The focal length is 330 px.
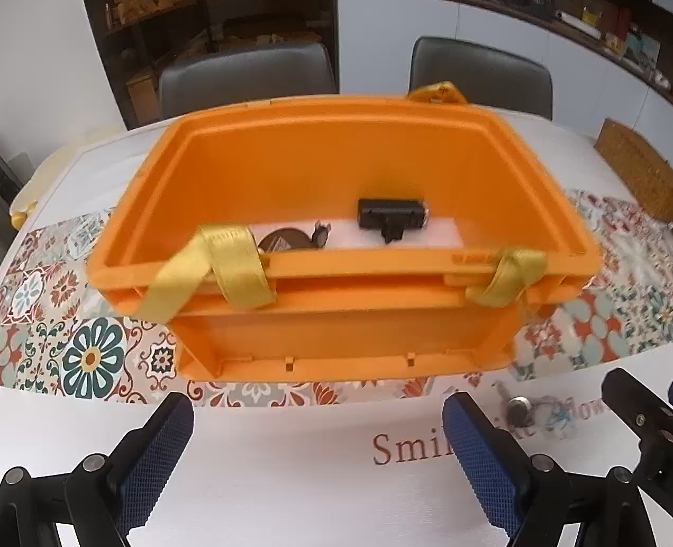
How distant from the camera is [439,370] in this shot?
241 millimetres

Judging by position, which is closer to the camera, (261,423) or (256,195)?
(261,423)

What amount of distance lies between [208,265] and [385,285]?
8.5 centimetres

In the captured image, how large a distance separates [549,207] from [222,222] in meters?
0.307

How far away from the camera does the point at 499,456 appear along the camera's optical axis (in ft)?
0.229

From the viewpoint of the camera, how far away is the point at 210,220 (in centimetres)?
30.4

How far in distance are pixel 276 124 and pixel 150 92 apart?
1181 millimetres

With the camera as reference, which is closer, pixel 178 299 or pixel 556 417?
pixel 178 299

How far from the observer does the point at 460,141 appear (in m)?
0.269

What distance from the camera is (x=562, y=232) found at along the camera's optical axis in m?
0.170

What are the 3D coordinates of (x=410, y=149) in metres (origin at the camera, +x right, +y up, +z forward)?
(0.068, 0.114, 0.278)

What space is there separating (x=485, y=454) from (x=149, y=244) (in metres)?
0.209

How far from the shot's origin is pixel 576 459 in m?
0.197

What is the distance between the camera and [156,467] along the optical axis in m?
0.072

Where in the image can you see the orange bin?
(343, 328)

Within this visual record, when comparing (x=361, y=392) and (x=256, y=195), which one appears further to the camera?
(x=256, y=195)

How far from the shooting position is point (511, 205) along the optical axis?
0.227m

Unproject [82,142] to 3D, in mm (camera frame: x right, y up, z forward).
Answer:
(-1247, 703, 1168)
